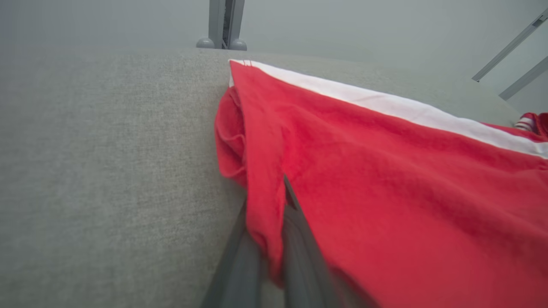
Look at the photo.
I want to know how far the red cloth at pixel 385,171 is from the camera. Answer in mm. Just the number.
140
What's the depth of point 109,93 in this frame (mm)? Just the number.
144
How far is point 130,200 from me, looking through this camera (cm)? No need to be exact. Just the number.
10
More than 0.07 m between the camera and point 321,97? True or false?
true
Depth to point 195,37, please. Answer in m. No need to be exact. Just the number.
0.45
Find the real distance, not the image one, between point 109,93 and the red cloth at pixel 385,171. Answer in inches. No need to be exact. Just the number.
8
